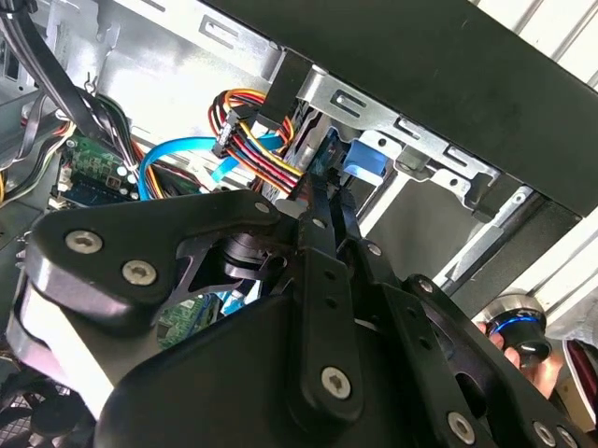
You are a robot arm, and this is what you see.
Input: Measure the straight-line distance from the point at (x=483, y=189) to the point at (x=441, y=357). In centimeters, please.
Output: 8.7 centimeters.
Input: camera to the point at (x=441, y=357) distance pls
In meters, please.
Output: 0.082 meters.
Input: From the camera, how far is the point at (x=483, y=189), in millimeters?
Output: 145 millimeters.
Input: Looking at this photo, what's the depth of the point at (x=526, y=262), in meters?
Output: 0.155 meters.
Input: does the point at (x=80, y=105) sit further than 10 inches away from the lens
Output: No.
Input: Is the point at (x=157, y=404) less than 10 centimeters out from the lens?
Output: Yes.
